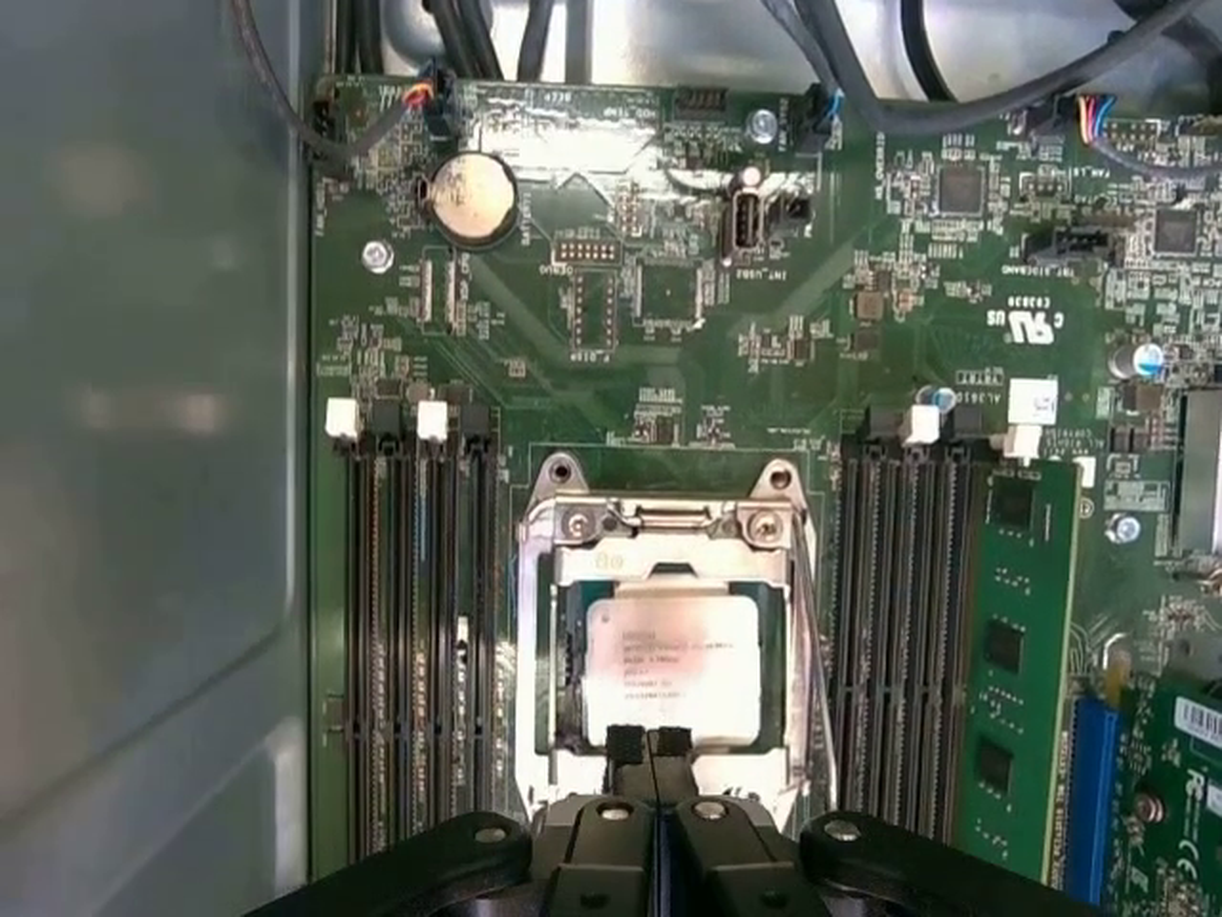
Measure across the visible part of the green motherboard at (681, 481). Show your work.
Physical size ~ 22.6 cm
Edges: (312, 477), (1207, 488)
Size in the image = sqrt((1207 - 312)**2 + (488 - 477)**2) = 895 px
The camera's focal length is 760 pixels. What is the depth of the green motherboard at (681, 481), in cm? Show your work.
Distance = focal length * physical size / size in the image = 760 * 22.6 / 895 = 19.2 cm
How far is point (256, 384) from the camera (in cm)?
16.3
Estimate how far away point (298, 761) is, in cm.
19.1
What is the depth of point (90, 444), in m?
0.11
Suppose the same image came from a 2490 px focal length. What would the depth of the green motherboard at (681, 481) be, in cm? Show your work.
Distance = focal length * physical size / size in the image = 2490 * 22.6 / 895 = 62.9 cm
